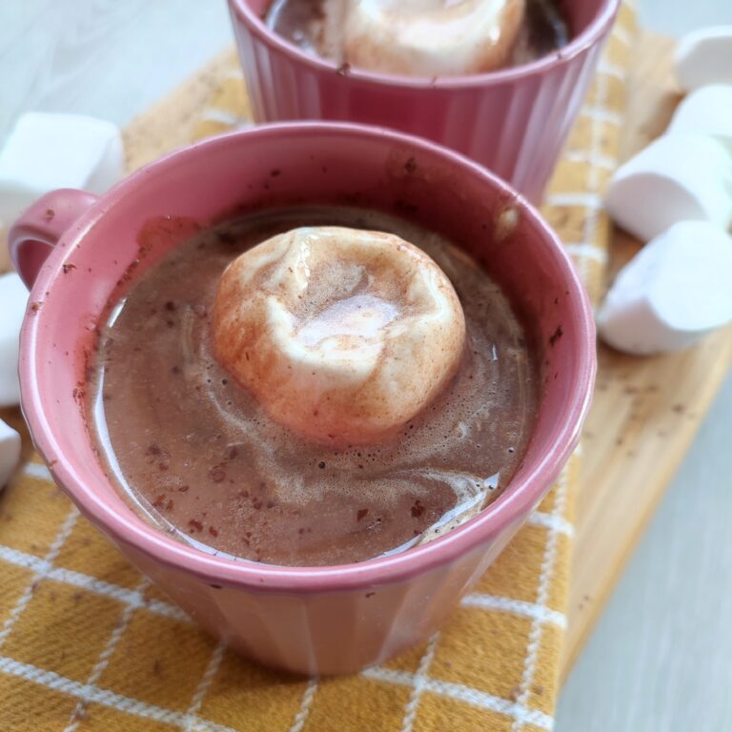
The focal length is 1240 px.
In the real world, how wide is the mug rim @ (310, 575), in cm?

8.3 cm

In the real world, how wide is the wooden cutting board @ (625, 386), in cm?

13.1 cm

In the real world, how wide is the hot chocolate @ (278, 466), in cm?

7.5 cm

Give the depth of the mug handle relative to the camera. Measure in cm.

Around 21.2 cm.

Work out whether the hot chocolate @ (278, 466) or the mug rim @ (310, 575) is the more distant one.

Probably the hot chocolate.

